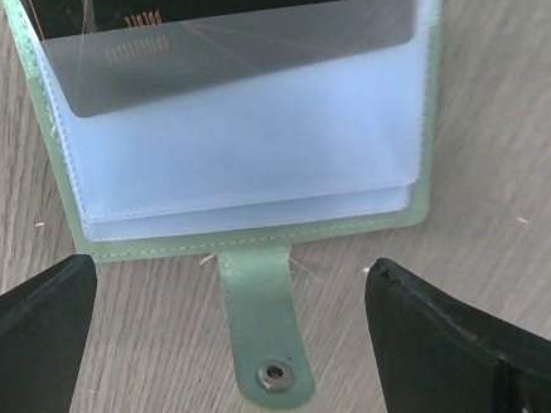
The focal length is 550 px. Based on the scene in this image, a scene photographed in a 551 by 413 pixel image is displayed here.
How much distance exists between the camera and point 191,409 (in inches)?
7.97

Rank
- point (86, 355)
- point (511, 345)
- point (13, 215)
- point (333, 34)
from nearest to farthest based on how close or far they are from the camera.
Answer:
point (511, 345)
point (333, 34)
point (13, 215)
point (86, 355)

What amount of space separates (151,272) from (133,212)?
3.1 cm

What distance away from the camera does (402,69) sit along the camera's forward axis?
13.7cm

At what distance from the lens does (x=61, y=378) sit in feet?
0.39

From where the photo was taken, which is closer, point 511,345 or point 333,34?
point 511,345

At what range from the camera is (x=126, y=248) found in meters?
0.16

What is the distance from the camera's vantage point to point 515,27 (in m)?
0.14

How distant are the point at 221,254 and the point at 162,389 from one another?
6.3cm

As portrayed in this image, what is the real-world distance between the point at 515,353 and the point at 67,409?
9.8cm

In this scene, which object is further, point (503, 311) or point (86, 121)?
point (503, 311)

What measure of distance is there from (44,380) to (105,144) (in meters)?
0.06

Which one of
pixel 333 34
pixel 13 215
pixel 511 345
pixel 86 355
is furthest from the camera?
pixel 86 355

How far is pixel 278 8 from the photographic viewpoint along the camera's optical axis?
0.407ft

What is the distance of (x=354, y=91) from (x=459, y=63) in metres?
0.03

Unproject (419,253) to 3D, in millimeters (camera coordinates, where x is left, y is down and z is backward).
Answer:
(-46, 15, -179)

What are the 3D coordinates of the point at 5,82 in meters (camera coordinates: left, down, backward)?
(0.068, -0.031, -0.131)

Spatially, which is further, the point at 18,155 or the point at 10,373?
the point at 18,155

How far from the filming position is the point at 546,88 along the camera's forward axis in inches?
6.11

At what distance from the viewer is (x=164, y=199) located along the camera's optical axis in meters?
0.14

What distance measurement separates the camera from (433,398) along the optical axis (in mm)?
101

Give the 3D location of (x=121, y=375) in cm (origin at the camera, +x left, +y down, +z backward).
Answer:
(5.4, 6.0, -18.8)
